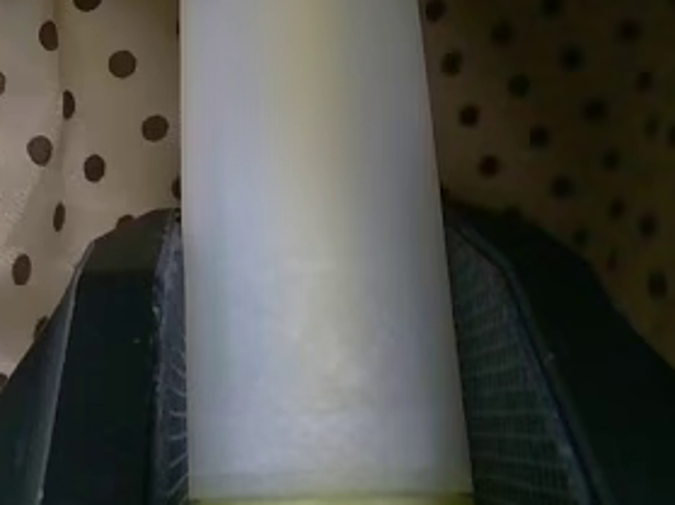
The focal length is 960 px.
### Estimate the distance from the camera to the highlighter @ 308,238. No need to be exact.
Approximately 0.08 m.

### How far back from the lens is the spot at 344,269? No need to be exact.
Approximately 0.08 m.

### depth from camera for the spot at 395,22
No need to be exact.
Approximately 0.09 m.

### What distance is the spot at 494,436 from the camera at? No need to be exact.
Approximately 0.08 m.

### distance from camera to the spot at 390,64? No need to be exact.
Approximately 0.09 m.

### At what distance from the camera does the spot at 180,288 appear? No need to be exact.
Approximately 0.08 m.

